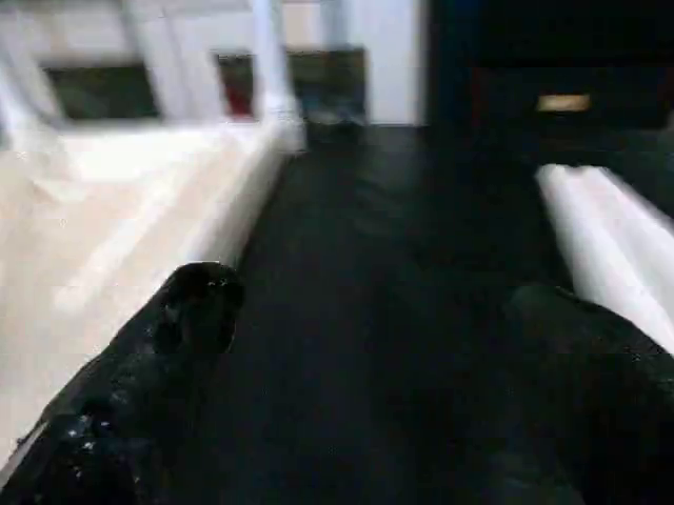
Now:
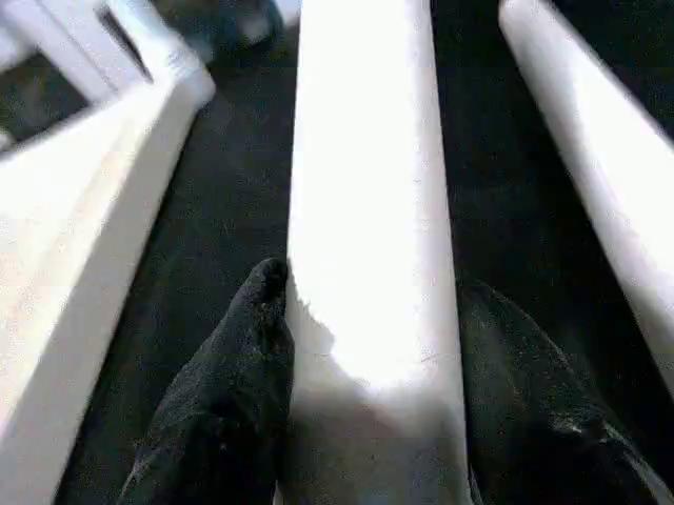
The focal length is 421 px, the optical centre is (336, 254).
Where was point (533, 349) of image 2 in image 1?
on the gripper
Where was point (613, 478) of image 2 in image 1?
on the gripper
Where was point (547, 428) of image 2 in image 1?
on the gripper
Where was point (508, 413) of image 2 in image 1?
on the gripper
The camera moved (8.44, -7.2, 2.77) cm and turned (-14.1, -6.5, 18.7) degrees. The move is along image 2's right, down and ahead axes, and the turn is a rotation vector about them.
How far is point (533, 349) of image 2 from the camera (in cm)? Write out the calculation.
In image 1: it moves with the camera, so can't triangulate
Depth by eye: about 7.3 cm
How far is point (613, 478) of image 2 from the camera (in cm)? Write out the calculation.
In image 1: it moves with the camera, so can't triangulate
Depth by eye: about 5.3 cm
